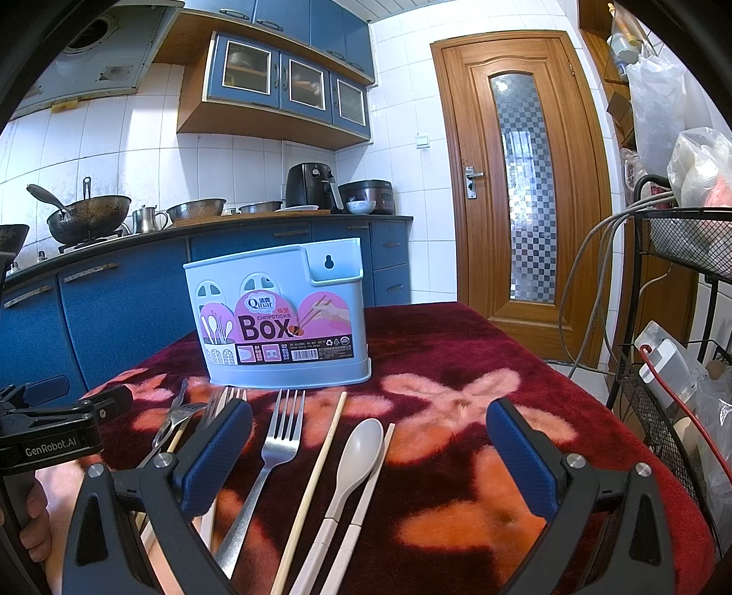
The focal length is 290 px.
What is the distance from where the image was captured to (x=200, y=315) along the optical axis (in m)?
0.269

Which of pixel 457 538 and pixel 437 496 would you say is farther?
pixel 437 496

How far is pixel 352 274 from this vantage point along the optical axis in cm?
31.2

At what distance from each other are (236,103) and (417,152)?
1.044 m

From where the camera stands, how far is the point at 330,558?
88mm

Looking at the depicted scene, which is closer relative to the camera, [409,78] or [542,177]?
[542,177]

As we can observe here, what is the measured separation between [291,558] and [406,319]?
16.11 inches

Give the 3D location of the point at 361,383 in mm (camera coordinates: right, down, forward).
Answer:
(-5, 87, 279)

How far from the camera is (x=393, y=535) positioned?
10.0cm

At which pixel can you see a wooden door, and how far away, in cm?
(519, 193), 125.3 cm

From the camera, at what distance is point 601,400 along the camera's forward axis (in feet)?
2.960

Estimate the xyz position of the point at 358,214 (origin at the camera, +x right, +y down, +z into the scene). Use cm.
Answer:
(-3.5, -36.8, 122.6)

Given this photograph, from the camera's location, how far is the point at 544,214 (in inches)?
47.48

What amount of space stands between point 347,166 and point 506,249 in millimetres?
1151

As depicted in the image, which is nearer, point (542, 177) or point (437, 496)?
point (437, 496)

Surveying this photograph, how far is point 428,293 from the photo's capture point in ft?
5.522

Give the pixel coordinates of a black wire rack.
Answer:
(659, 421)

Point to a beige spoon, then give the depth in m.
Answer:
(361,452), 0.155 m

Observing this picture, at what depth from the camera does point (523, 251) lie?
4.319 feet

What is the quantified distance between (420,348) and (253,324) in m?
0.204
